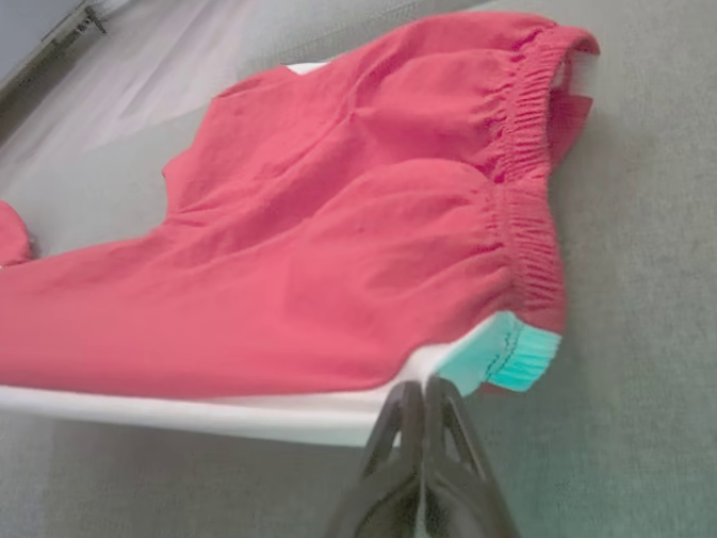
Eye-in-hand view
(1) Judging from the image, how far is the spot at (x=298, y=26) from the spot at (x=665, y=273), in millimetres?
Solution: ~600 millimetres.
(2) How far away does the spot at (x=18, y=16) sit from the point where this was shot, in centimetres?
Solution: ~265.5 centimetres.
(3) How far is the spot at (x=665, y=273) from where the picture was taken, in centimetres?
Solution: ~18.9 centimetres.
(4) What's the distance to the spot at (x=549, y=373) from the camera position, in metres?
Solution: ~0.184 metres.
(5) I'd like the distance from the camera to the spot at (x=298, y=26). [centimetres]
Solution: ~68.4 centimetres.
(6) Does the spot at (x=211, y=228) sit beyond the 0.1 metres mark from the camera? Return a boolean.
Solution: True
